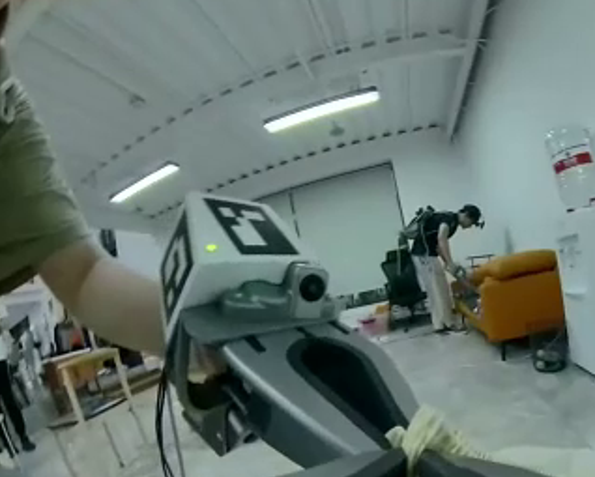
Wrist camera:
Which is further into the scene, the spot at pixel [487, 425] or the spot at pixel [438, 361]? -> spot at pixel [438, 361]
what is distance of the spot at pixel [309, 199] to the camera
Use metres. A rough figure will do. -> 4.6
The spot at pixel [487, 425] and the spot at pixel [377, 335]: distance, in metres? A rough figure will do. -> 2.5
In this image, is the spot at pixel [386, 159] over 10 m away from the camera? -> no
